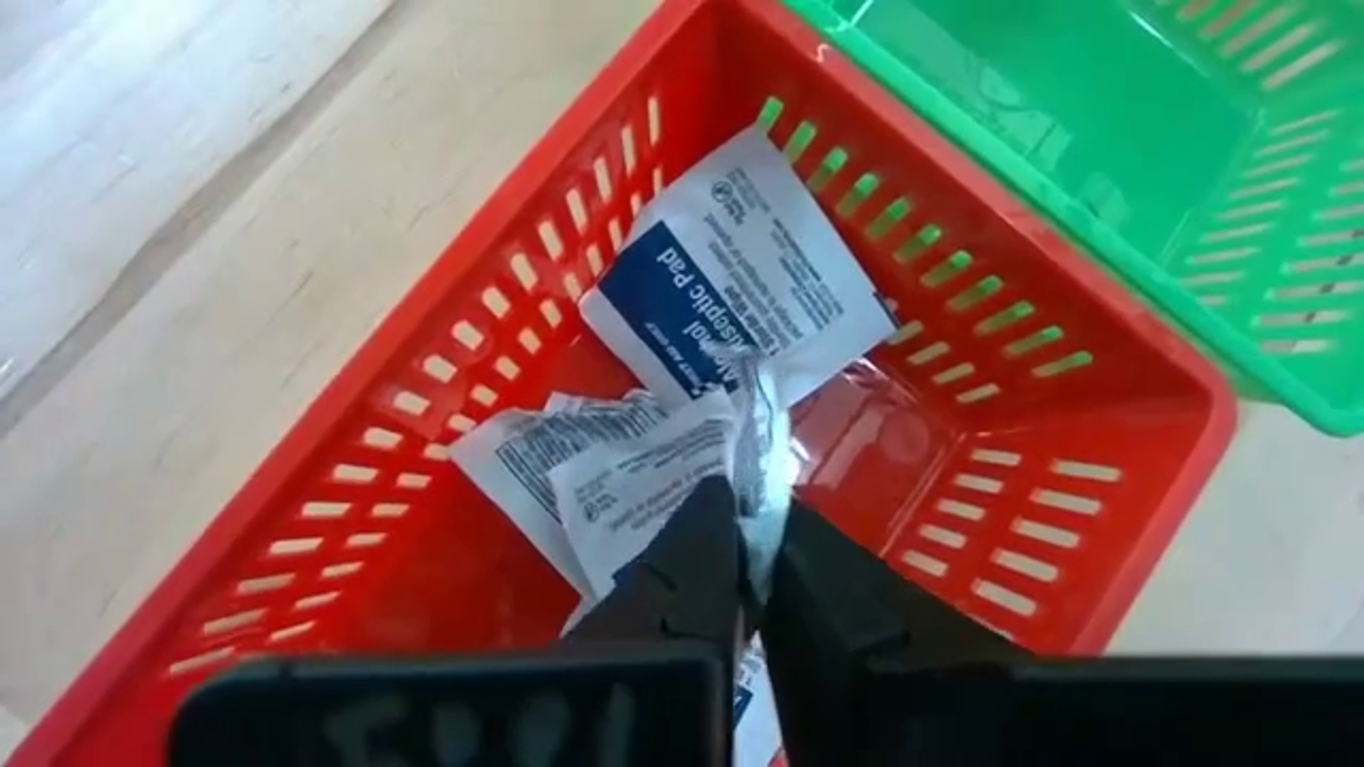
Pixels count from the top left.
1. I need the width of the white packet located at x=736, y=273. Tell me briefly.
Close to 49 millimetres.
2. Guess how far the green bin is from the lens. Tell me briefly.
Its depth is about 177 millimetres.
